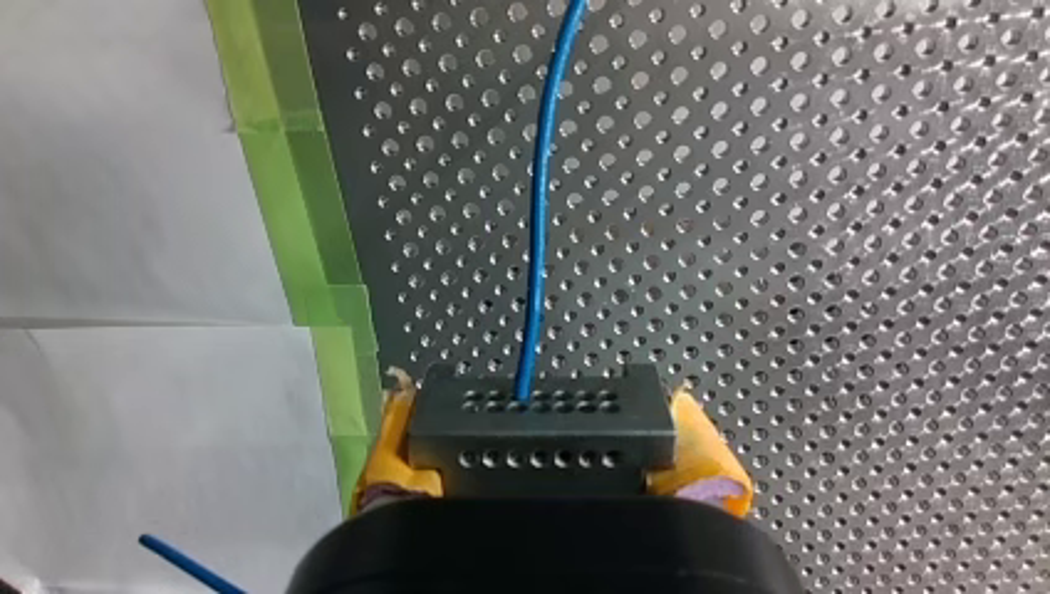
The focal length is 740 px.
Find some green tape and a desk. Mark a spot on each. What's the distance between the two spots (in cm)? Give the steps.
Green tape: at (308, 248), depth ≈ 44.7 cm
Desk: at (867, 248), depth ≈ 41.6 cm
Difference in the image plane ≈ 32.1 cm
Depth difference = 44.7 − 41.6 = 3.1 cm
Distance = √(difference in the image plane² + depth difference²) = √(32.1² + 3.1²) = 32.2 cm
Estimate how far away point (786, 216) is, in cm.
41.3
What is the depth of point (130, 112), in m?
0.426
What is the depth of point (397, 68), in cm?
40.0
